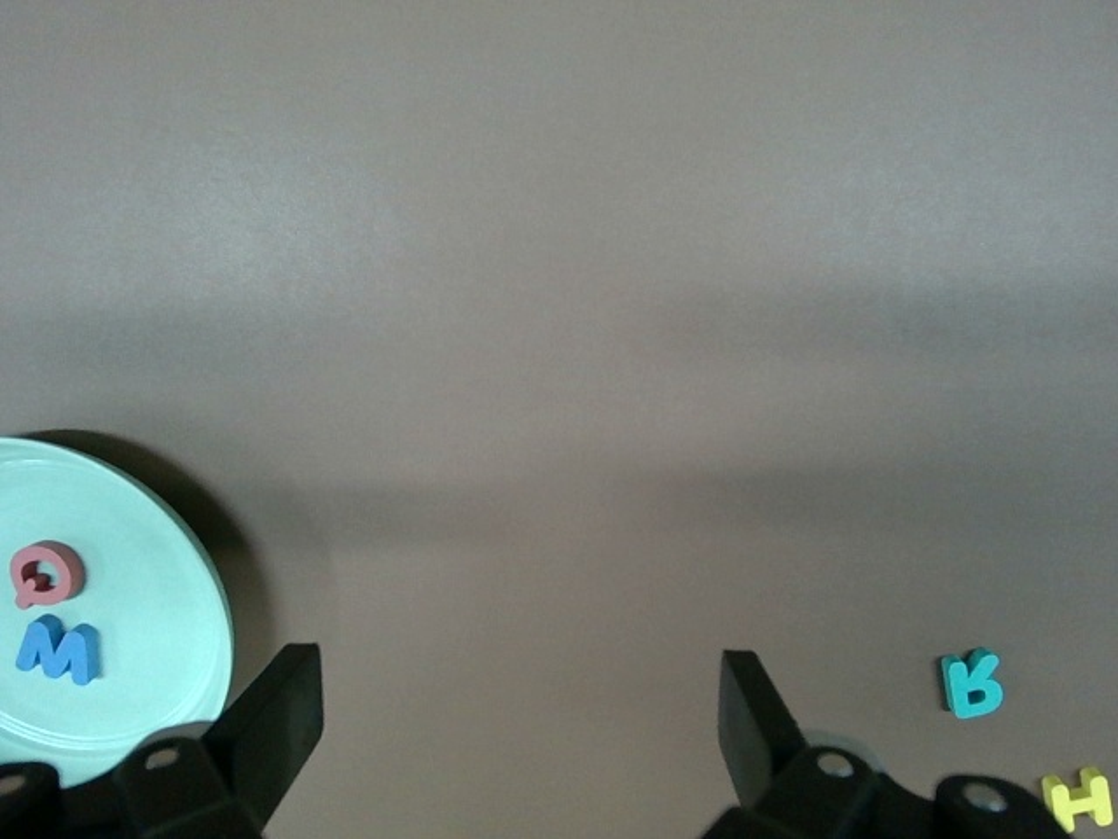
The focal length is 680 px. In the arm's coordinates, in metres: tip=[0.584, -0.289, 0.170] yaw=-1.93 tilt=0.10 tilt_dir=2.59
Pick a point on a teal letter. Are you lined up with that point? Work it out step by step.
Teal letter: at (972, 691)
Spot straight below the gripper: (550, 485)
Error right in the picture ≈ 0.220 m
Error up in the picture ≈ -0.117 m
Picture right, in the arm's axes = (cos(yaw), sin(yaw)) = (cos(-1.93), sin(-1.93)) = (-0.352, -0.936)
Picture up, in the arm's axes = (-sin(yaw), cos(yaw)) = (0.936, -0.352)
Move = error right × picture right + error up × picture up = 0.220 × (-0.352, -0.936) + (-0.117) × (0.936, -0.352) = (-0.187, -0.165) m
Target = tip + move = (0.584, -0.289) + (-0.187, -0.165) = (0.397, -0.454) m
Length of the move = √((-0.187)² + (-0.165)²) = 0.249 m
Lined up (within 0.02 m)? 0.249 ≥ 0.02, so no
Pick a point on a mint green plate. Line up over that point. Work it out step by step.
Mint green plate: at (152, 598)
Spot straight below the gripper: (550, 485)
Error right in the picture ≈ -0.209 m
Error up in the picture ≈ -0.056 m
Picture right, in the arm's axes = (cos(yaw), sin(yaw)) = (cos(-1.93), sin(-1.93)) = (-0.352, -0.936)
Picture up, in the arm's axes = (-sin(yaw), cos(yaw)) = (0.936, -0.352)
Move = error right × picture right + error up × picture up = -0.209 × (-0.352, -0.936) + (-0.056) × (0.936, -0.352) = (0.021, 0.215) m
Target = tip + move = (0.584, -0.289) + (0.021, 0.215) = (0.605, -0.074) m
Length of the move = √(0.021² + 0.215²) = 0.216 m
Lined up to begin with (within 0.02 m)? 0.216 ≥ 0.02, so no
